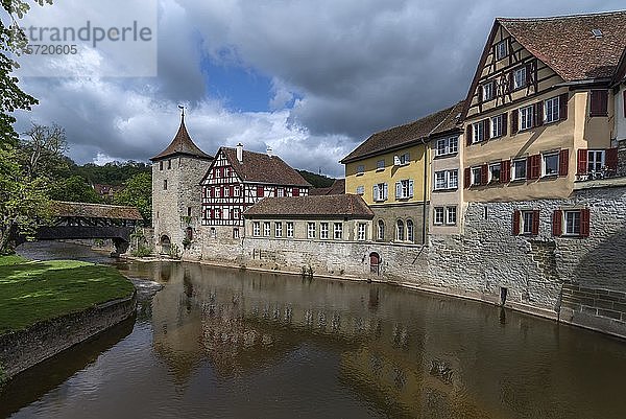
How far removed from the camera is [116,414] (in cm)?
971

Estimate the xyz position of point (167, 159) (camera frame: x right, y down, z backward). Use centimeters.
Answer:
(-1479, -509, -4175)

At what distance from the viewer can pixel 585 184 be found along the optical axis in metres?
16.6

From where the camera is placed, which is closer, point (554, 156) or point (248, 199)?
point (554, 156)

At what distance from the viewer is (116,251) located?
44281 mm

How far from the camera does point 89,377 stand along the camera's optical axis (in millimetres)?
11914

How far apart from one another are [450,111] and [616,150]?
11.5 meters

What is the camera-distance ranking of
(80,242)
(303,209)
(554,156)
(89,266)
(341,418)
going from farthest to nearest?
(80,242) > (303,209) > (89,266) > (554,156) > (341,418)

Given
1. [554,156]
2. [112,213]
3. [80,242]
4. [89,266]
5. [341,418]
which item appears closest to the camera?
[341,418]

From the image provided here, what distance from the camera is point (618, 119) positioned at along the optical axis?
53.3 ft

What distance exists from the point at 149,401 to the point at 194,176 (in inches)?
1295

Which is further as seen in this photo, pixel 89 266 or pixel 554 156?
pixel 89 266

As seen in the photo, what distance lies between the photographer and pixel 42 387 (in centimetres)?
1112

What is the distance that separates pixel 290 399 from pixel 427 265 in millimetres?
15875

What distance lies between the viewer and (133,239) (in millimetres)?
42438

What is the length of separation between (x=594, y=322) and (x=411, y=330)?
22.9 feet

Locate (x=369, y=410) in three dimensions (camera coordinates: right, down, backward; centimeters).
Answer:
(139, 491, -1006)

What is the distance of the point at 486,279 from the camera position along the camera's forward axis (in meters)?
21.0

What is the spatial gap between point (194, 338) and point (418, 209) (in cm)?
1617

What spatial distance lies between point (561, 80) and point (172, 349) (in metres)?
18.8

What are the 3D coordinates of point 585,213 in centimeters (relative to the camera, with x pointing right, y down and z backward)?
(1094, 17, -1647)

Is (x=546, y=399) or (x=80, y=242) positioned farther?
(x=80, y=242)

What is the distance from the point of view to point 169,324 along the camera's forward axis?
17562mm
